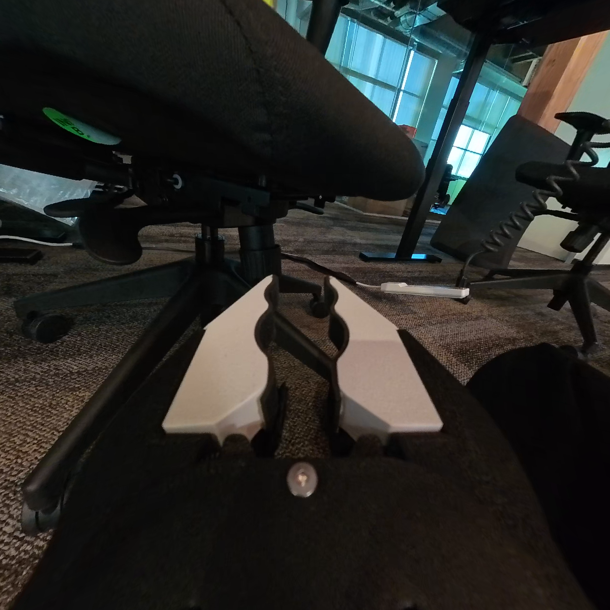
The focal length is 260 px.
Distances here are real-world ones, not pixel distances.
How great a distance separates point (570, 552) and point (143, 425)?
0.316 m

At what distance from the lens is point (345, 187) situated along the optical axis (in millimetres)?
227

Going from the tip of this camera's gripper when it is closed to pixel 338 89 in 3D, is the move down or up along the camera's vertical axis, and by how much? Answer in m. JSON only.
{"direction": "up", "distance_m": 0.113}

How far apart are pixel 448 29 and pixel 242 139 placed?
6.208 m

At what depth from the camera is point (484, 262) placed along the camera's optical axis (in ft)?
5.453

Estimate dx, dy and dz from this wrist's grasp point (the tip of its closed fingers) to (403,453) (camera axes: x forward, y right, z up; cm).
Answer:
(-9.3, 2.3, -5.0)

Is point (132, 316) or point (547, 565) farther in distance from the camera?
point (132, 316)

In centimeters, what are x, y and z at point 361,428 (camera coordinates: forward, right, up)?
(6.9, 1.5, -3.3)

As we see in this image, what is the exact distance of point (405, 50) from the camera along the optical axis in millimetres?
4798

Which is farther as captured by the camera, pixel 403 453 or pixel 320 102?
pixel 320 102

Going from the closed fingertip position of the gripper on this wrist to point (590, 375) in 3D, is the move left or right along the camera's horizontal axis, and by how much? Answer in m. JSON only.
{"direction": "right", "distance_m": 0.328}

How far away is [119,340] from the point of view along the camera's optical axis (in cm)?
55.8

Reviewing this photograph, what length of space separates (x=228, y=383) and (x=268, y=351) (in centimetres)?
54.3

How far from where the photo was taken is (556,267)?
6.919ft

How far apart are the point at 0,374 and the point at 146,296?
264mm

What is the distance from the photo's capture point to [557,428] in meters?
0.256

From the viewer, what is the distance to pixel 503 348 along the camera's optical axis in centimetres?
80.4

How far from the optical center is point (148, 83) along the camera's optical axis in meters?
0.140

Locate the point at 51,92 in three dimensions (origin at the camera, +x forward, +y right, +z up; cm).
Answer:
(16.2, -16.0, 13.4)

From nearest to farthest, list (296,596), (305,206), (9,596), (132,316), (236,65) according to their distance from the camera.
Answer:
1. (296,596)
2. (236,65)
3. (9,596)
4. (305,206)
5. (132,316)

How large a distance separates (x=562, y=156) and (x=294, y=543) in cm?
224.6

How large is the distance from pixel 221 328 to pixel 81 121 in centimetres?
23.3

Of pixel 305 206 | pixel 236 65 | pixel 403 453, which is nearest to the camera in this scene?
pixel 403 453

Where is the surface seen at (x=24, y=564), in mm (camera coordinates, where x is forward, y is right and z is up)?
(259, -283, -262)

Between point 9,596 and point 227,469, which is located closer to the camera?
point 227,469

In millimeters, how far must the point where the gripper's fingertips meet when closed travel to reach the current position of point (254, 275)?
264

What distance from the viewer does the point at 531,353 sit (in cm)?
34.8
